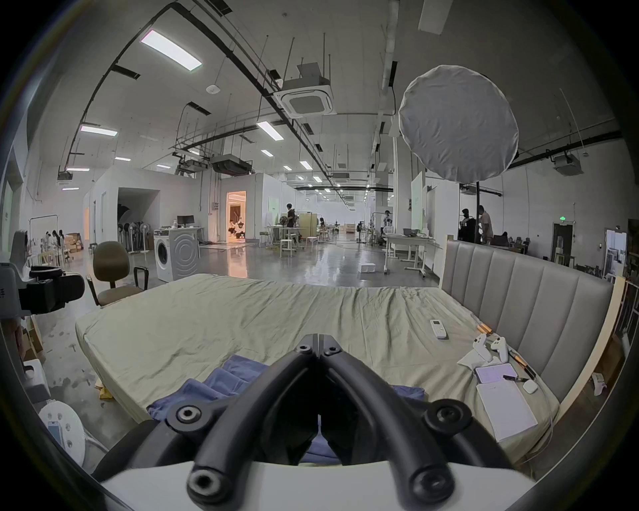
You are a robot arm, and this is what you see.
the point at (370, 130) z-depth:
644.0 cm
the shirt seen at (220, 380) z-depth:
38.5 cm
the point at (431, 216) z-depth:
350.4 cm
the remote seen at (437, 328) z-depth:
65.3 cm
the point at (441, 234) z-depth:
296.2 cm
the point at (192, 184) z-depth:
659.5 cm
